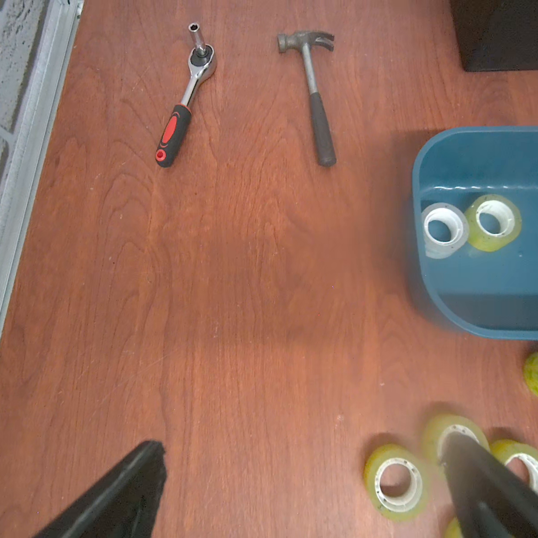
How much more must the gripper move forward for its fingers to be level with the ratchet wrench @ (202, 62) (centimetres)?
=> 35.0
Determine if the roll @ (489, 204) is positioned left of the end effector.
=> no
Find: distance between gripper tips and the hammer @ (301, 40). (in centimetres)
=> 40.3
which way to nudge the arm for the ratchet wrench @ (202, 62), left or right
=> left
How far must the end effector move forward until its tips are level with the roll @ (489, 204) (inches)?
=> 8.7
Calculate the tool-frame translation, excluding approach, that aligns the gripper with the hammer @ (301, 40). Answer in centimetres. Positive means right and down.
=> -0.8, -16.0
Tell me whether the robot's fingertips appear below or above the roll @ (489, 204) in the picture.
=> below
